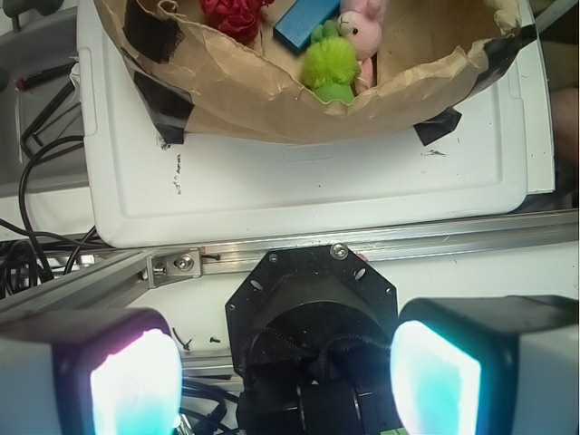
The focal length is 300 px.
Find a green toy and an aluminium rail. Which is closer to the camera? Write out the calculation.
Green toy: at (328, 62), depth ≈ 24.3 cm
Aluminium rail: at (362, 247), depth ≈ 29.1 cm
Compare the depths: 24.3 < 29.1
Answer: green toy
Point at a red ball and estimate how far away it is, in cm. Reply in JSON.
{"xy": [230, 14], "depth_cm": 24.7}
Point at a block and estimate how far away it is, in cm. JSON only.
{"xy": [305, 19], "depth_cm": 26.2}
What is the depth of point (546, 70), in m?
0.278
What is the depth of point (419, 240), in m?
0.289
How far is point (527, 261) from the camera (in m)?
0.289
